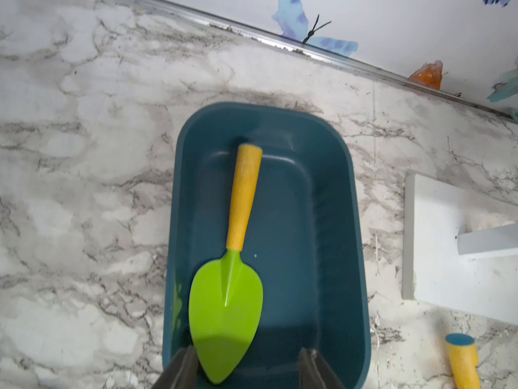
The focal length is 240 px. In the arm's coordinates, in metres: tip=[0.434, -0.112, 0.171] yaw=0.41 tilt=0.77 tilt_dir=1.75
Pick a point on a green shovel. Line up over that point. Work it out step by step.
Green shovel: at (225, 303)
Spot straight below the gripper: (213, 323)
Error right in the image ≈ 0.012 m
Error up in the image ≈ 0.017 m
Image right, in the arm's axes = (cos(yaw), sin(yaw)) = (cos(0.41), sin(0.41)) = (0.917, 0.399)
Image up, in the arm's axes = (-sin(yaw), cos(yaw)) = (-0.399, 0.917)
Move = error right · image right + error up · image up = 0.012 · (0.917, 0.399) + 0.017 · (-0.399, 0.917) = (0.004, 0.020) m
Target = tip + move = (0.434, -0.112) + (0.004, 0.020) = (0.438, -0.092) m
Distance to move = √(0.004² + 0.020²) = 0.02040 m
Lined up before the move (within 0.02 m)? 0.02040 ≥ 0.02, so no
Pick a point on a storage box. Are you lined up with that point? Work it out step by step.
Storage box: at (310, 246)
Spot straight below the gripper: (213, 323)
Error right in the image ≈ 0.106 m
Error up in the image ≈ 0.074 m
Image right, in the arm's axes = (cos(yaw), sin(yaw)) = (cos(0.41), sin(0.41)) = (0.917, 0.399)
Image up, in the arm's axes = (-sin(yaw), cos(yaw)) = (-0.399, 0.917)
Move = error right · image right + error up · image up = 0.106 · (0.917, 0.399) + 0.074 · (-0.399, 0.917) = (0.068, 0.110) m
Target = tip + move = (0.434, -0.112) + (0.068, 0.110) = (0.502, -0.002) m
Distance to move = √(0.068² + 0.110²) = 0.129 m
Lined up (within 0.02 m)? 0.129 ≥ 0.02, so no
